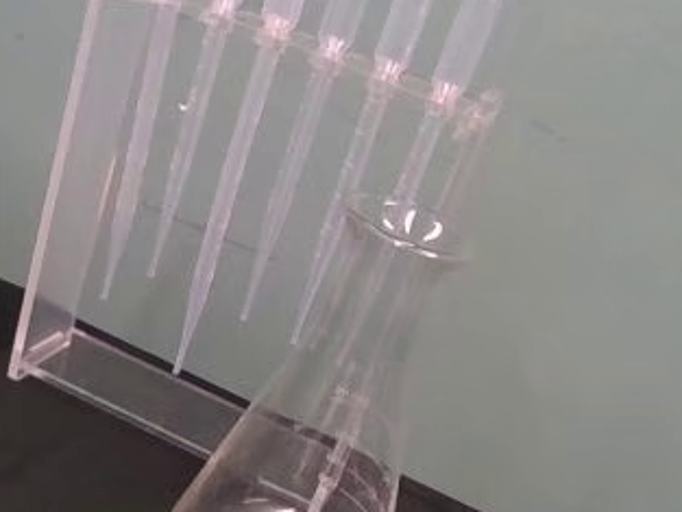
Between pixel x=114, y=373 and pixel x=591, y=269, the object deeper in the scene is pixel x=591, y=269.
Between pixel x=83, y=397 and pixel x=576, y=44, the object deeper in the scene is pixel x=576, y=44.
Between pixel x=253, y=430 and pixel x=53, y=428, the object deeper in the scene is pixel x=53, y=428.
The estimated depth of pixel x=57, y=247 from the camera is 37 cm.
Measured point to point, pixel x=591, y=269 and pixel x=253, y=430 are 39 cm apart.
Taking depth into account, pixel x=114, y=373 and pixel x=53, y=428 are 5 cm apart.
